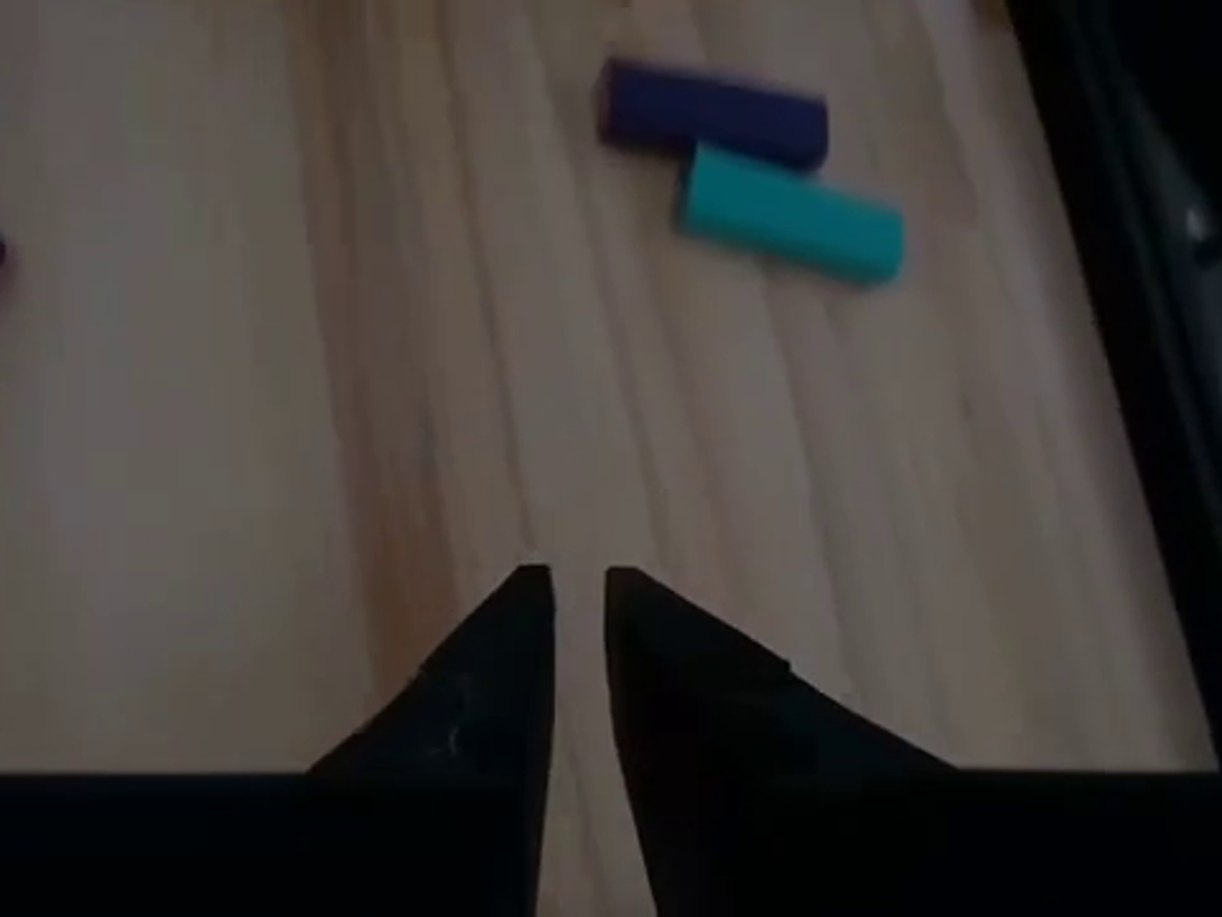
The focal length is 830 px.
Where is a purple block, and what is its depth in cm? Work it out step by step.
Position in the image: (665, 110)
Edge pixels: (599, 98), (829, 140)
Size in pixels = √((829 - 599)² + (140 - 98)²) = 234 px
Physical size ≈ 7.8 cm
Depth = focal length · physical size / size in pixels = 830 · 7.8 / 234 = 27.7 cm
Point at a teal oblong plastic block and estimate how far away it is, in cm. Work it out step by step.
Position in the image: (752, 205)
Edge pixels: (783, 256), (806, 180)
Size in pixels = √((806 - 783)² + (256 - 180)²) = 79 px
Physical size ≈ 2.5 cm
Depth = focal length · physical size / size in pixels = 830 · 2.5 / 79 = 26.3 cm
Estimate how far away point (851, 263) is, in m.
0.267
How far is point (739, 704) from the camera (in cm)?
6.8
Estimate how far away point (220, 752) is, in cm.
21.3
